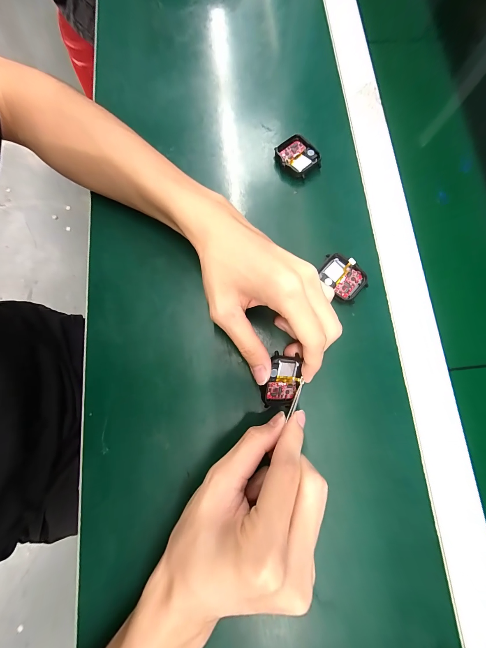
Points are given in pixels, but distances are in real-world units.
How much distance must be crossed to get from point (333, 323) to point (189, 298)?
13.6 cm

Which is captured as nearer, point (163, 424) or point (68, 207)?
point (163, 424)

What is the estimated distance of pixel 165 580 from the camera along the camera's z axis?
0.161 meters

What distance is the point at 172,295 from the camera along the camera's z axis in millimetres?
245

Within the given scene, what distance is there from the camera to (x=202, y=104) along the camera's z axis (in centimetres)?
29.2

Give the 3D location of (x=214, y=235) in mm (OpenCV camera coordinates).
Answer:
(-23, -72, 200)

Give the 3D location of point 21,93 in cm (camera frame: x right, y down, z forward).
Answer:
(-20.3, -21.1, 22.5)

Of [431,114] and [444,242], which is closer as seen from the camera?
[431,114]

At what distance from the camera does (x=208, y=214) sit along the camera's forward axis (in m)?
0.205

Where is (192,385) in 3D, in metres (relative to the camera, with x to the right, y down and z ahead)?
(-0.048, 0.058, 0.232)

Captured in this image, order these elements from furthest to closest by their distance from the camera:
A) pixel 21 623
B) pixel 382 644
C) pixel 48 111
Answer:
1. pixel 21 623
2. pixel 48 111
3. pixel 382 644

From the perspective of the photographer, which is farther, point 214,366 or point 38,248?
point 38,248

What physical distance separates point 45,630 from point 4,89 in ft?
4.648

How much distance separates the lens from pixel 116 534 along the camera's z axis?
0.210 m

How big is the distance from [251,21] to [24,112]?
30.2 cm

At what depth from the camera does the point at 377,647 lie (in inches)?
7.57

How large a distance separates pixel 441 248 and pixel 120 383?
1462 mm

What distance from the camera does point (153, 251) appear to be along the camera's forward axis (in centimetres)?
25.3

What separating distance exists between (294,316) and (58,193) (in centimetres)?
143.1

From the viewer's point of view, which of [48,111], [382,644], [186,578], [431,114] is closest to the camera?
[186,578]

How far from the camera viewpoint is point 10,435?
0.331m

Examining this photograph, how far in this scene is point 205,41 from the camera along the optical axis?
12.20 inches

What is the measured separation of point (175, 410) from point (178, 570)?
107mm
